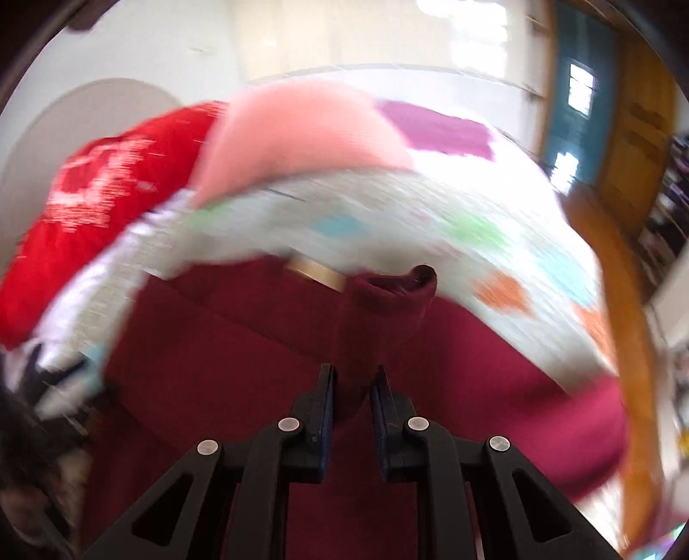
estimated depth of the surface at (312, 344)	219 mm
Euclidean distance the surface at (257, 323) to the surface at (470, 403)	191 mm
the surface at (176, 309) or the surface at (470, 403) in front	The surface at (470, 403)
straight-line distance the surface at (176, 309) to the surface at (543, 353)	369 mm
spatial distance the surface at (174, 211) to the surface at (336, 120)	363 mm
depth of the surface at (336, 120)	367 mm
